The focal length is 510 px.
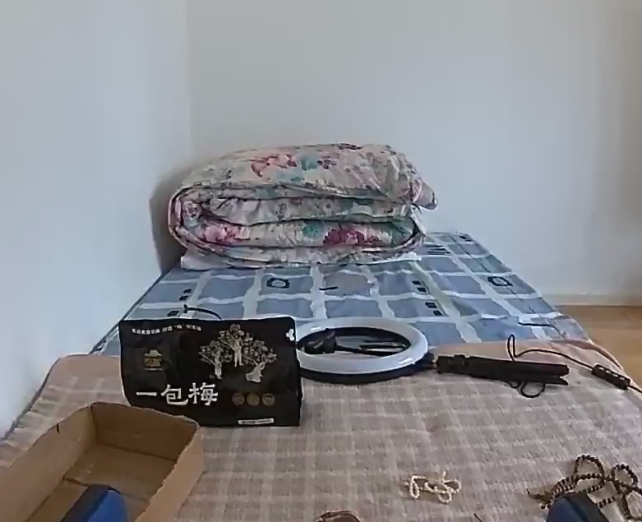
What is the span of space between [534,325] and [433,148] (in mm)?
1016

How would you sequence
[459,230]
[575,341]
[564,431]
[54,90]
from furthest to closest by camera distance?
1. [459,230]
2. [575,341]
3. [54,90]
4. [564,431]

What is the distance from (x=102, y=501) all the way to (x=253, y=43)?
1.850 m

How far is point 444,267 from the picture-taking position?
4.686 ft

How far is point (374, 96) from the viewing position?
1.784 metres

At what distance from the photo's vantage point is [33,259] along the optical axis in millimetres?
739

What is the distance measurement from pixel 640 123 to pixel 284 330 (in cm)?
194.9

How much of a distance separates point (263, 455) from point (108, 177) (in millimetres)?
766

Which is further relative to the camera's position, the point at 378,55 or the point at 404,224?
the point at 378,55

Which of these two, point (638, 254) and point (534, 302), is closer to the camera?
point (534, 302)

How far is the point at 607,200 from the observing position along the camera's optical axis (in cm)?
188.3

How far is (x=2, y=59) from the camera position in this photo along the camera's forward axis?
617 mm

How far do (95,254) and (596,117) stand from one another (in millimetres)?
1860

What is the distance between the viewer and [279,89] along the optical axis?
177.2 centimetres

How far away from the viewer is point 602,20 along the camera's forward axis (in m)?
1.688

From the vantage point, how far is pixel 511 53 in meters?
1.739

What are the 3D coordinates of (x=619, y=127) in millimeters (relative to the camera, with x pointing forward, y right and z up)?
(1803, 1218, 604)

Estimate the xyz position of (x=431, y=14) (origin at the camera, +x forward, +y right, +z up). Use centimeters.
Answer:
(170.5, 39.8, 93.3)

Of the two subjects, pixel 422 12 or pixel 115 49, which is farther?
pixel 422 12

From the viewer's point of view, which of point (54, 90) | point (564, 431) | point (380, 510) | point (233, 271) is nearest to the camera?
point (380, 510)

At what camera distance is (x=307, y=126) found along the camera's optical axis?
1.809 metres

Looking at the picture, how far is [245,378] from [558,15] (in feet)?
6.143

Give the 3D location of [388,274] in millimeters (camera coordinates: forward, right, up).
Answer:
(1358, 180, -33)
